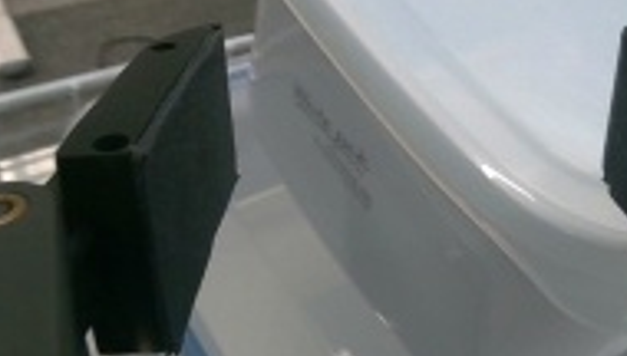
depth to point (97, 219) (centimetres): 8.0
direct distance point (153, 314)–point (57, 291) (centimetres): 2.0
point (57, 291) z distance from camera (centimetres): 6.5
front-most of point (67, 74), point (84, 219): point (84, 219)
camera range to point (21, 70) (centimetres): 145.1
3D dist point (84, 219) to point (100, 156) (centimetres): 0.8
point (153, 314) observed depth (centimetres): 8.3
